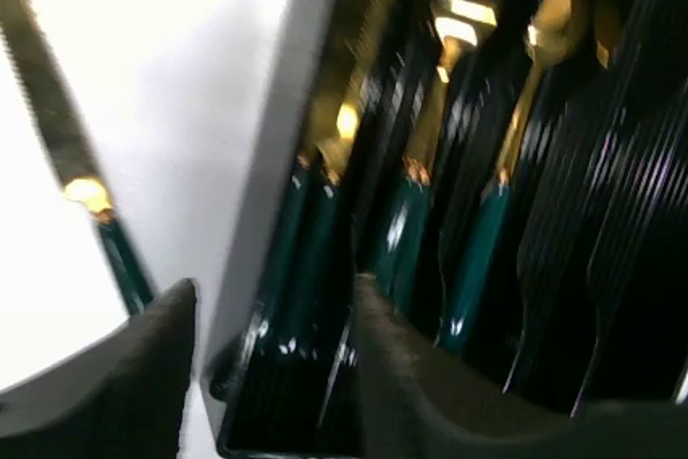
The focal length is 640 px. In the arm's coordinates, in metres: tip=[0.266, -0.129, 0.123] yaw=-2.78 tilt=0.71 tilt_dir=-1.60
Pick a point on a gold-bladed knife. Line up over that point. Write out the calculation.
Gold-bladed knife: at (46, 94)
Spot straight below the gripper: (197, 193)
Offset right in the image ≈ -0.054 m
Offset up in the image ≈ 0.040 m
Image right, in the arm's axes = (cos(yaw), sin(yaw)) = (cos(-2.78), sin(-2.78)) = (-0.935, -0.354)
Image up, in the arm's axes = (-sin(yaw), cos(yaw)) = (0.354, -0.935)
Move = offset right × image right + offset up × image up = -0.054 × (-0.935, -0.354) + 0.040 × (0.354, -0.935) = (0.065, -0.018) m
Goal = tip + move = (0.266, -0.129) + (0.065, -0.018) = (0.331, -0.147) m
Distance to move = √(0.065² + (-0.018)²) = 0.067 m
Lined up before the move (within 0.02 m)? 0.067 ≥ 0.02, so no
